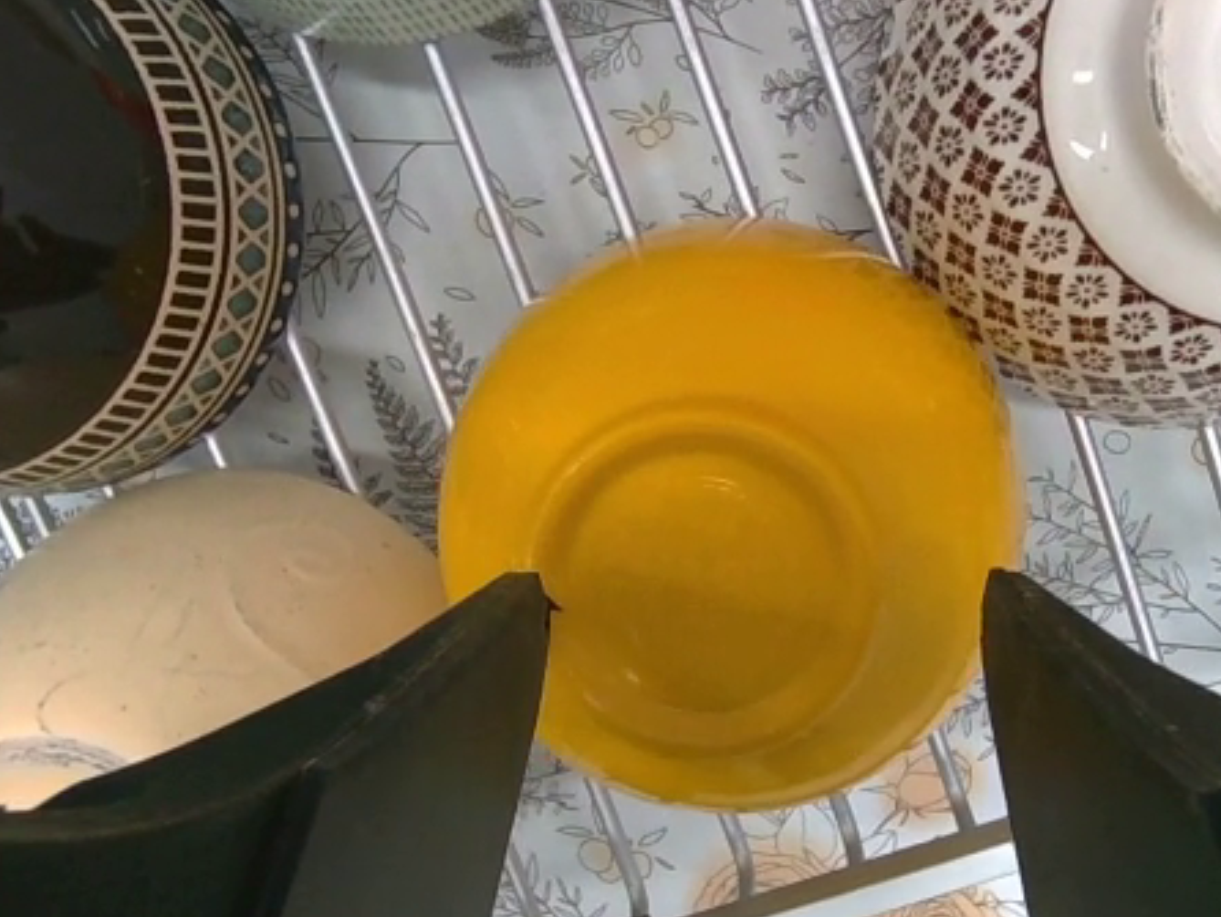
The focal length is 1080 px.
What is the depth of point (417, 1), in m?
0.183
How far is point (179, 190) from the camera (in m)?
0.173
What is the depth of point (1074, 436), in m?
0.248
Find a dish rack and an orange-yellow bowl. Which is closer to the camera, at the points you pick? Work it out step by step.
Dish rack: at (893, 880), depth: about 20.1 cm
Orange-yellow bowl: at (743, 447), depth: about 15.2 cm
Depths: 15.2 < 20.1
Closer: orange-yellow bowl
